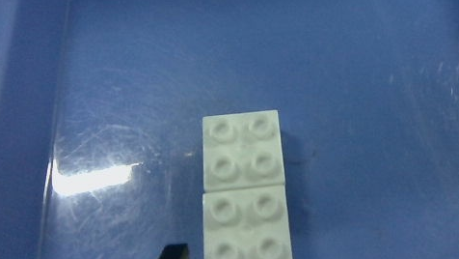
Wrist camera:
Q1. How far are the fingers' ends from the block at pixel column 246, row 233? Tell me briefly.
A1. Around 3.0cm to the block at pixel column 246, row 233.

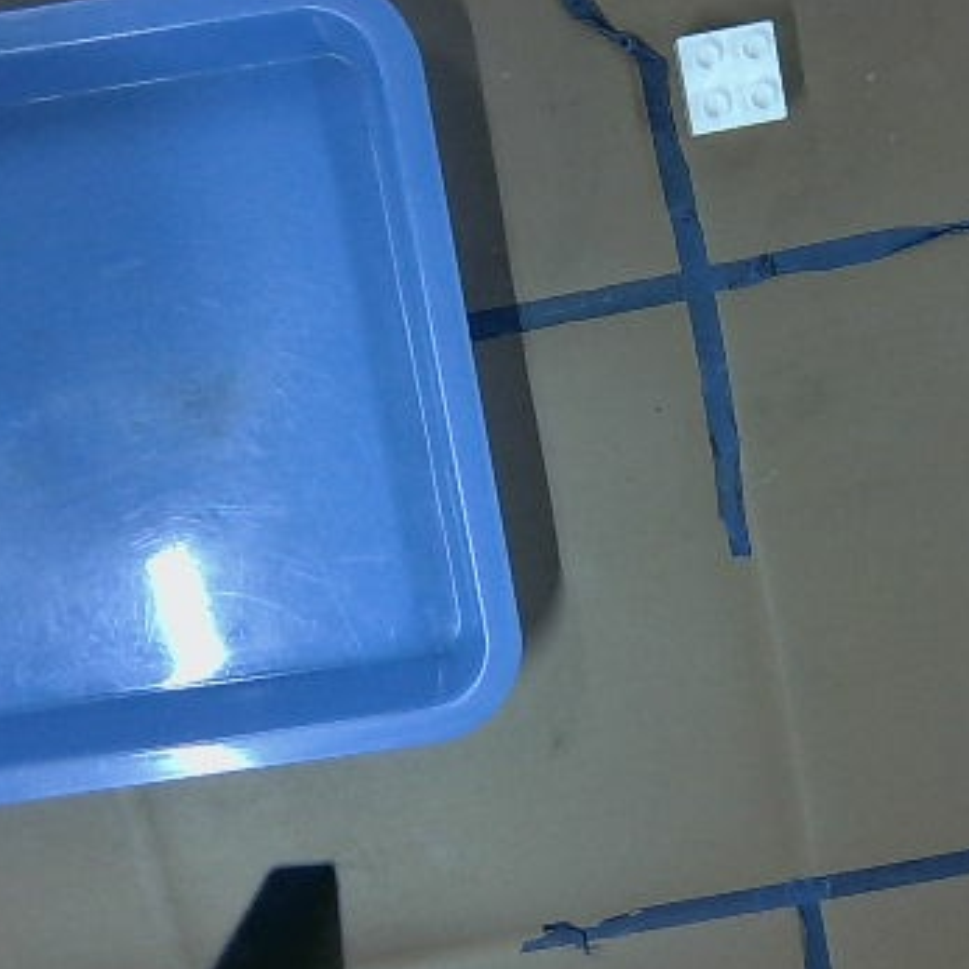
Q2. How far are the fingers' ends from the tray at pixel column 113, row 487? Tell me briefly.
A2. Around 37.3cm to the tray.

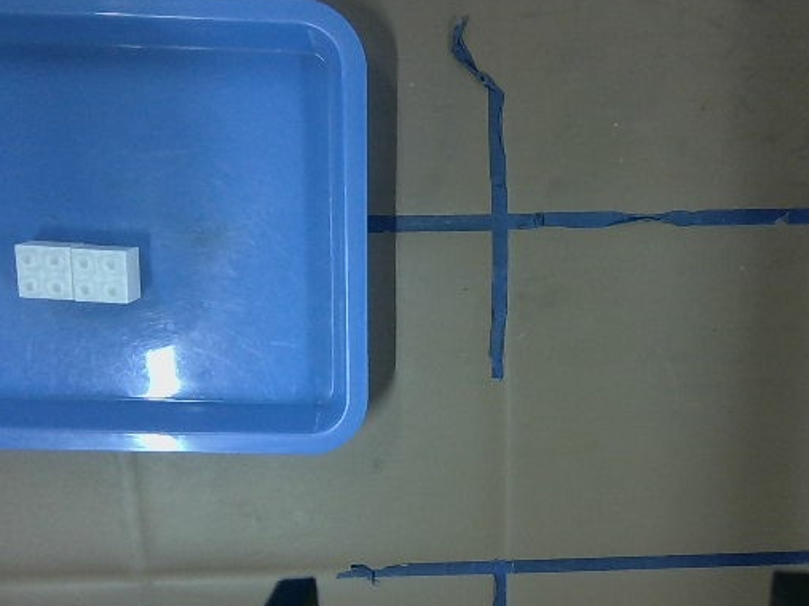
Q3. How far are the fingers' ends from the block at pixel column 43, row 260? Tell me briefly.
A3. Around 40.3cm to the block at pixel column 43, row 260.

